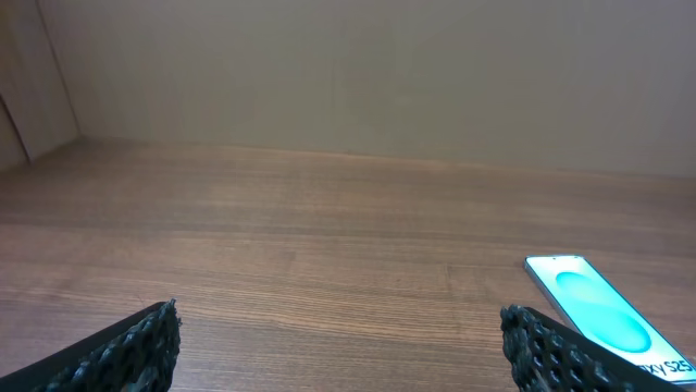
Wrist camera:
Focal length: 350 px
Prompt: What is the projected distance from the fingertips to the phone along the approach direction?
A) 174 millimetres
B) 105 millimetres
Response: A

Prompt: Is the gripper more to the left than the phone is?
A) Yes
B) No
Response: A

